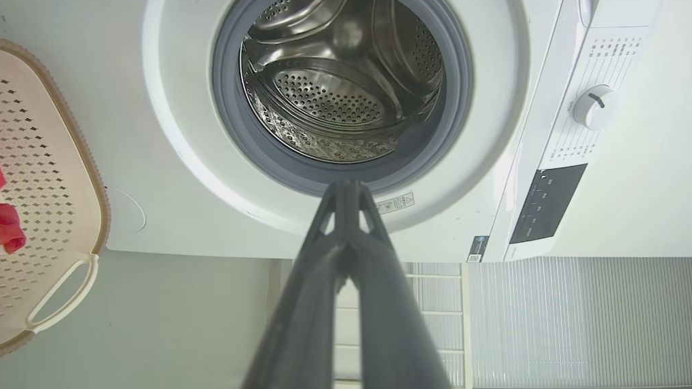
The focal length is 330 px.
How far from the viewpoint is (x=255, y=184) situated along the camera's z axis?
54.3cm

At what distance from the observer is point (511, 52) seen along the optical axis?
39.2cm

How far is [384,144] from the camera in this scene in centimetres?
54.5

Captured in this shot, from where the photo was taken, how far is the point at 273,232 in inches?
22.97

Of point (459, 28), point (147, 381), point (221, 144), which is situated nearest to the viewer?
point (459, 28)

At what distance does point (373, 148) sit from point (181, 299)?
0.766 metres

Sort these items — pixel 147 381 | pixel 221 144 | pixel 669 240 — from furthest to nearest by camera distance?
pixel 147 381
pixel 669 240
pixel 221 144

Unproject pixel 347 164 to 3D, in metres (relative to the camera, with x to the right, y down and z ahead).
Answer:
(0.001, -0.050, 0.556)

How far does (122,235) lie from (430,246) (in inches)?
21.86

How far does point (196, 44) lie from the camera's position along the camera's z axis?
412mm

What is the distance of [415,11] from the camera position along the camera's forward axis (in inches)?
14.78

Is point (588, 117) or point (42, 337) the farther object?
point (42, 337)

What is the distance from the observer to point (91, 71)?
16.49 inches

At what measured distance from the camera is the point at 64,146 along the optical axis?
1.406ft

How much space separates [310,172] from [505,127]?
302 millimetres

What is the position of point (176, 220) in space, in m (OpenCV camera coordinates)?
(-0.291, 0.044, 0.579)

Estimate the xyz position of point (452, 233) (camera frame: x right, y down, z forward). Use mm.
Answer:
(178, 65, 565)

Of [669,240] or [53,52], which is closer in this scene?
[53,52]

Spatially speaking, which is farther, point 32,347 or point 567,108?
point 32,347

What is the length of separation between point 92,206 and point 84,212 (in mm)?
15

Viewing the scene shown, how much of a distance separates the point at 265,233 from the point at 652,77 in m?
0.616

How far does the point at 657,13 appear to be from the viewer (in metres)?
0.356
